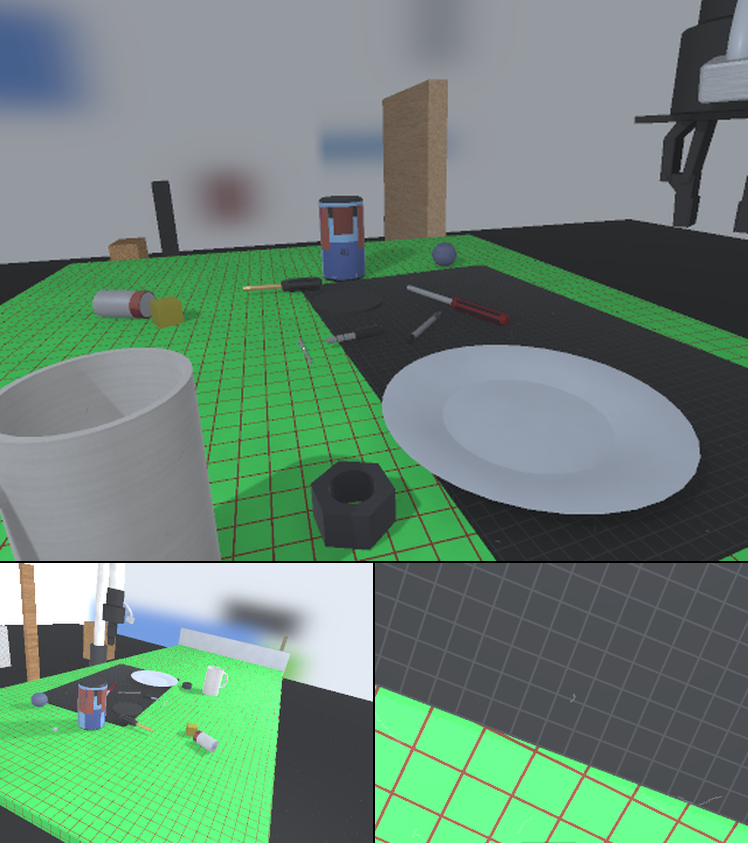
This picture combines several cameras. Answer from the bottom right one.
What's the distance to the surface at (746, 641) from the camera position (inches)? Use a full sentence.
Looking through the camera, the surface at (746, 641) is about 8.2 inches away.
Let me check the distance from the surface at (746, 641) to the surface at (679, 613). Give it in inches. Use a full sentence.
The distance separating the surface at (746, 641) and the surface at (679, 613) is roughly 0.9 inches.
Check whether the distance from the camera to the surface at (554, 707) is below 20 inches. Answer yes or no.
Yes
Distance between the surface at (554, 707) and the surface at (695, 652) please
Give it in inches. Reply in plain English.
Straight-line distance, the surface at (554, 707) to the surface at (695, 652): 2.0 inches.
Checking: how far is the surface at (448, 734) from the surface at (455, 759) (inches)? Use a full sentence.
The distance of the surface at (448, 734) from the surface at (455, 759) is about 0.4 inches.
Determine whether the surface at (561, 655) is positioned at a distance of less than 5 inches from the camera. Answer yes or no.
No
